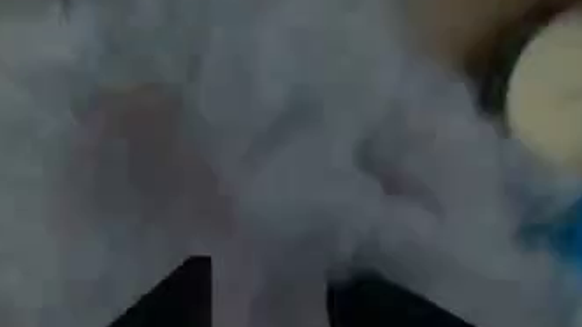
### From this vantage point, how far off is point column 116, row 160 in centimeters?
21 centimeters

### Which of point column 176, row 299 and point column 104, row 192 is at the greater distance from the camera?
Point column 104, row 192

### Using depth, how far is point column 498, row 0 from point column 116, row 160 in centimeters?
16 centimeters

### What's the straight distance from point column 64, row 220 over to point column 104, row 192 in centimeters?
2 centimeters

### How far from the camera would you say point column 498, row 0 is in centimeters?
23 centimeters

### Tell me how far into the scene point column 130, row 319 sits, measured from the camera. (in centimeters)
7 centimeters

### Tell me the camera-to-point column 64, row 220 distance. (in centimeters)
21 centimeters

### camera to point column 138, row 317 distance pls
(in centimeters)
7 centimeters

